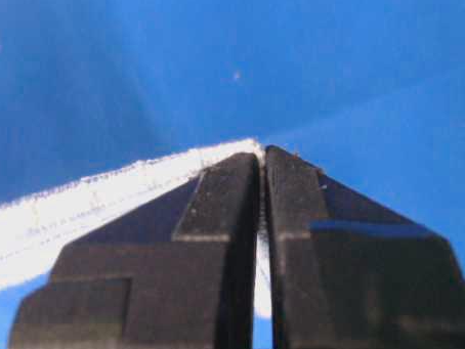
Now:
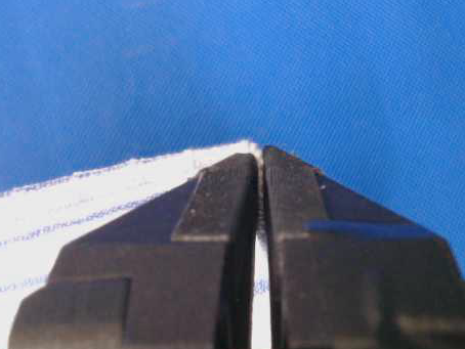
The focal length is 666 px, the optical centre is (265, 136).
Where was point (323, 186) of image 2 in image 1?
on the gripper
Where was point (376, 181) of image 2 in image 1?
out of view
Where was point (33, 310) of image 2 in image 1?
on the gripper
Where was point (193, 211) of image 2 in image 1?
on the gripper
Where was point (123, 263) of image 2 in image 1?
on the gripper
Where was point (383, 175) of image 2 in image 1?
out of view
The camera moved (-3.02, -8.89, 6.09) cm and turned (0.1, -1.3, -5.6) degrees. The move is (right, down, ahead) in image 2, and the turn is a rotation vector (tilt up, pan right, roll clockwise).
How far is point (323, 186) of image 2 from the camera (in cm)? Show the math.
Same point in image 1: it moves with the camera, so can't triangulate
Depth by eye ≈ 11.4 cm
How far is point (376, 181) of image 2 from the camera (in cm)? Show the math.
Same point in image 1: out of view, so can't triangulate
Depth by eye ≈ 24.1 cm
